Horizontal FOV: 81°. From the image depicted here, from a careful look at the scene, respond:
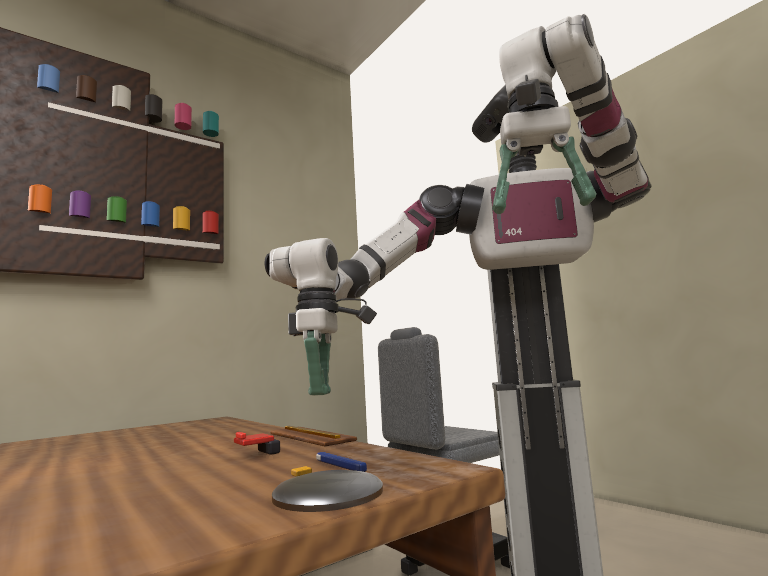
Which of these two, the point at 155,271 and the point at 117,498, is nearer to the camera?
the point at 117,498

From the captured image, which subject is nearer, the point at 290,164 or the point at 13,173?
the point at 13,173

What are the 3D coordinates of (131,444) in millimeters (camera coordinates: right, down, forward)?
(-671, 416, 1184)

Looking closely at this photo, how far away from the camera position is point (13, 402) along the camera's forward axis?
1540 millimetres

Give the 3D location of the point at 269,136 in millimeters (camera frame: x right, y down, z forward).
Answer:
(-595, -787, 2315)

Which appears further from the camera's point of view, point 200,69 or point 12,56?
point 200,69

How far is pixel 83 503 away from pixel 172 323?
1.33 meters

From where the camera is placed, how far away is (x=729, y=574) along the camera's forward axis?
72.55 inches

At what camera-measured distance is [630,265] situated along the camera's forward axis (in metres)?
2.79

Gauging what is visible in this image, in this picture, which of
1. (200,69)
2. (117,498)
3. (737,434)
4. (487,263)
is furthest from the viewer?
(737,434)

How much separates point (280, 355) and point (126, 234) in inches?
33.24

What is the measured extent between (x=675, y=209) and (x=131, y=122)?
9.394 feet

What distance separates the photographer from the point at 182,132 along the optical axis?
6.472ft

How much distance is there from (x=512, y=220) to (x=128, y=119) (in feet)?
5.48

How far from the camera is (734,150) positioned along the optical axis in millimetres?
2395

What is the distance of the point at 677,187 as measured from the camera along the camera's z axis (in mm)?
2604

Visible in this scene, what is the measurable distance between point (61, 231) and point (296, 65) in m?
1.51

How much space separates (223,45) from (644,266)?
2680mm

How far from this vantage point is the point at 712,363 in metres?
2.42

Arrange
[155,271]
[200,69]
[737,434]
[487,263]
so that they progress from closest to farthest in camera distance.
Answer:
[487,263] → [155,271] → [200,69] → [737,434]

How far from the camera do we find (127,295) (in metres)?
1.80

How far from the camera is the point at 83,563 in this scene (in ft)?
1.45

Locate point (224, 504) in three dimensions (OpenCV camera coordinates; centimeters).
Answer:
(-21.8, 29.6, 60.9)
